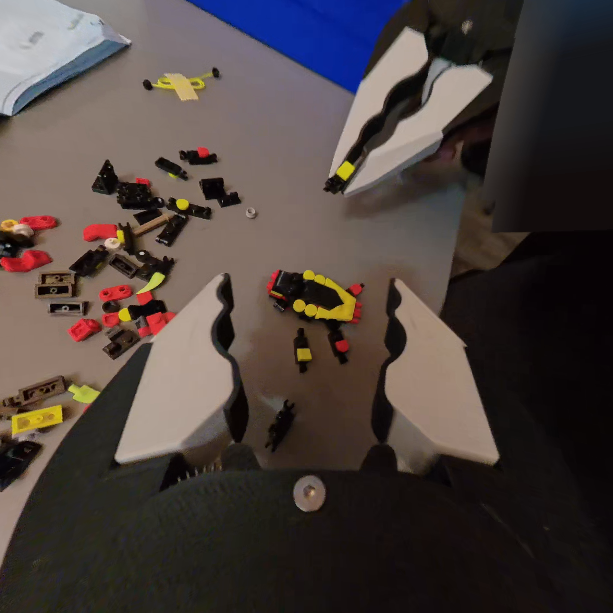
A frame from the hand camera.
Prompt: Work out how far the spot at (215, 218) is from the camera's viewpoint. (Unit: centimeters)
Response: Looks like 20.7 cm.

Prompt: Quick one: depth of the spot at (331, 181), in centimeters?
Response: Estimated at 16.9 cm.

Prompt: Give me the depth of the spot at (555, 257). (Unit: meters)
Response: Estimated at 0.211 m.

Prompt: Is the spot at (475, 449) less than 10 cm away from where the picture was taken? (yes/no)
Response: Yes.

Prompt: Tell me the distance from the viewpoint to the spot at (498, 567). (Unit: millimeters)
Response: 41 mm from the camera.

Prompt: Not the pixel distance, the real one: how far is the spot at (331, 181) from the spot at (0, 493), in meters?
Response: Around 0.220 m.

